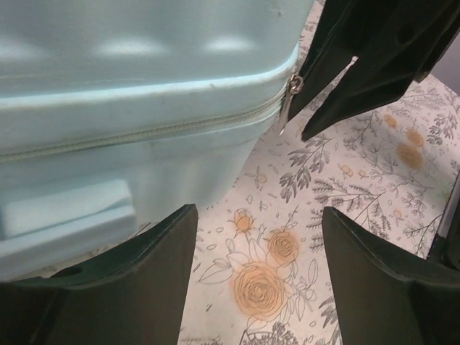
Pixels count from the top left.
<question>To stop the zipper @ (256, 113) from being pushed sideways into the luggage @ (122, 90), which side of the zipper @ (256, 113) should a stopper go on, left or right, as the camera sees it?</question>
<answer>left</answer>
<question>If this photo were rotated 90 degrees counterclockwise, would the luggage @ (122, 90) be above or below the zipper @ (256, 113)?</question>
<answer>below</answer>
